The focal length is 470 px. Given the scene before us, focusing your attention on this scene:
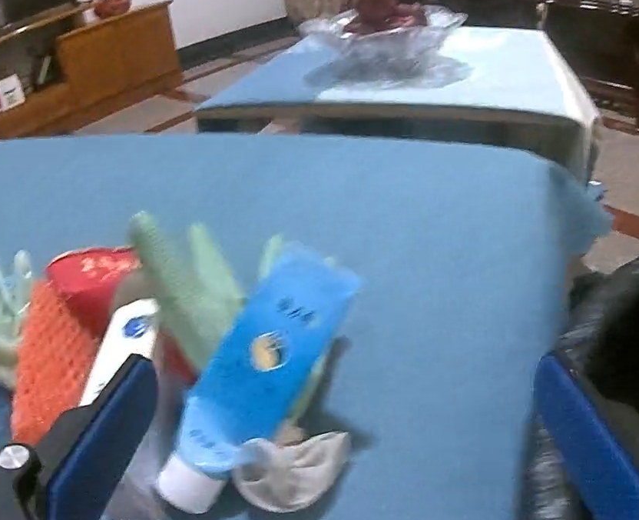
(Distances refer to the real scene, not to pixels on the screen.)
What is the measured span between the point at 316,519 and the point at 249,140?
1.485ft

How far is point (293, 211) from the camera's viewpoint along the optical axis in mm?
410

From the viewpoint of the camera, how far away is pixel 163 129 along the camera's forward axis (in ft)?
7.287

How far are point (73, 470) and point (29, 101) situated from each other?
2.950 m

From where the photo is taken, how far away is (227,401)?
207mm

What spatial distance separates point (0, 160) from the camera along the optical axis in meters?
0.696

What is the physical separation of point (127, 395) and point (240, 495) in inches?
5.56

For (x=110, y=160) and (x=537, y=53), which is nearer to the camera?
(x=110, y=160)

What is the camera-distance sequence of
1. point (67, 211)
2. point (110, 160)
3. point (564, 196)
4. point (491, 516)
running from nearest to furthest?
point (491, 516)
point (564, 196)
point (67, 211)
point (110, 160)

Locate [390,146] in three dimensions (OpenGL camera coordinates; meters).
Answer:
(0.076, 0.120, -0.491)

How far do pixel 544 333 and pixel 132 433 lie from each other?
24.2 centimetres

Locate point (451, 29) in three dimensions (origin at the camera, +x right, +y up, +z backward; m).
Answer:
(0.194, 0.340, -0.623)

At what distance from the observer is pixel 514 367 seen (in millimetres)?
245

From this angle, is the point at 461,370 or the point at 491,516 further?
the point at 461,370

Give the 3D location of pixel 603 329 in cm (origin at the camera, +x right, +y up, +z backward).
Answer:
(14.7, -3.9, -21.4)

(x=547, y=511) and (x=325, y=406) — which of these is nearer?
(x=547, y=511)

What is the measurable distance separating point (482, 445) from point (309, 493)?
0.087 m

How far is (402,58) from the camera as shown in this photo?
0.652m

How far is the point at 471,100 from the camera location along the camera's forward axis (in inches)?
22.66

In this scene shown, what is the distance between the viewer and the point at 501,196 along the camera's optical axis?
38.6cm

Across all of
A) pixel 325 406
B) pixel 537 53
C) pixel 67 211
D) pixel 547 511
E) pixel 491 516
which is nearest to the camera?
pixel 547 511

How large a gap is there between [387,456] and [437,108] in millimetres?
480

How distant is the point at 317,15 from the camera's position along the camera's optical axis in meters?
3.562
